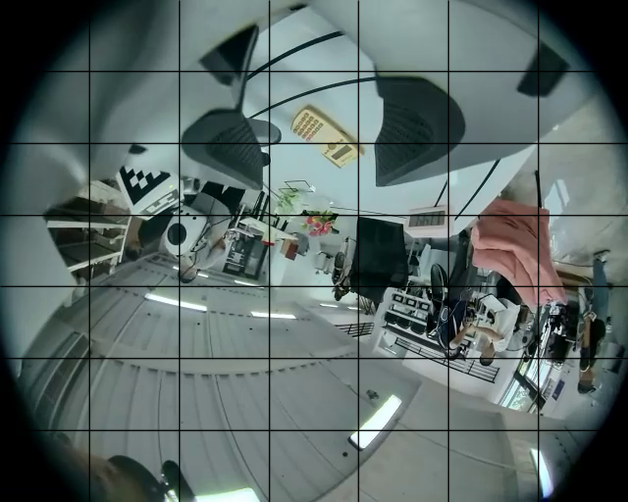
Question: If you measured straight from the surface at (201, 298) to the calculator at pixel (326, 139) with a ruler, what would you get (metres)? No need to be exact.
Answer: My estimate is 4.9 m.

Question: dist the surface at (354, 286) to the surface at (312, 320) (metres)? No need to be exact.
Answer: About 4.1 m, straight-line.

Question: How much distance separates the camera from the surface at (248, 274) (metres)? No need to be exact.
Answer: I'd estimate 4.9 m.

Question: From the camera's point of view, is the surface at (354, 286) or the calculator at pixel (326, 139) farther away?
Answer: the surface at (354, 286)

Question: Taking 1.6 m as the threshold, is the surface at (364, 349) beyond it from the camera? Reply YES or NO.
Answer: YES

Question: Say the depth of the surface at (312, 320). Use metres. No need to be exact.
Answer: 4.7 m, roughly.

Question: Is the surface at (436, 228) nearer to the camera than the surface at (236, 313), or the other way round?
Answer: The surface at (436, 228) sits closer.

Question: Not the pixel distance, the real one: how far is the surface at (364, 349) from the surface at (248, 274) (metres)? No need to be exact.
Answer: Roughly 4.3 m.

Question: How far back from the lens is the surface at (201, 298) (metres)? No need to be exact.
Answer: Its depth is about 3.5 m.

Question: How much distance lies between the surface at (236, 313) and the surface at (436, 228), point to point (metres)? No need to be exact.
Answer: approx 4.4 m

